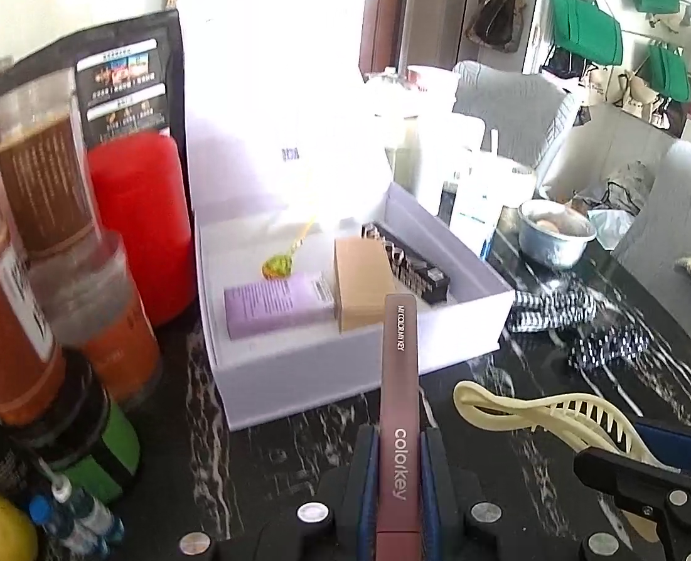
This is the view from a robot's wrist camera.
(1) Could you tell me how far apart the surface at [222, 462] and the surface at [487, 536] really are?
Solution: Approximately 199 mm.
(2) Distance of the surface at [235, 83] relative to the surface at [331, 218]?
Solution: Approximately 211 mm.
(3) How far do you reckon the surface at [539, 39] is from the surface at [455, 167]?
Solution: Approximately 1680 mm.
